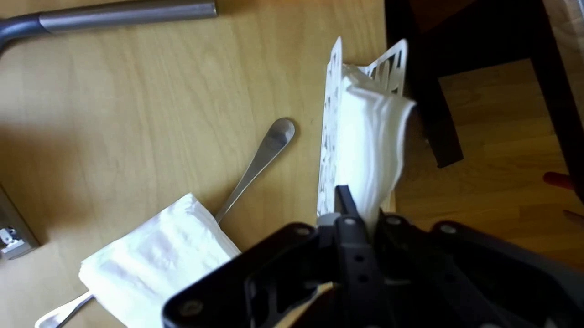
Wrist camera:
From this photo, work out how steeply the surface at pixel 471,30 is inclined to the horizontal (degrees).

Roughly 89°

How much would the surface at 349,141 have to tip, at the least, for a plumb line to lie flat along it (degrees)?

Roughly 31°

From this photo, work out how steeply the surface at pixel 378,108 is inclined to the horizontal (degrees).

Roughly 24°

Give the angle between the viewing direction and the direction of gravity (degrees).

Roughly 11°

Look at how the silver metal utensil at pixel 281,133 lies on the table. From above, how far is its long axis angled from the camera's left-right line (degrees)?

Roughly 52°

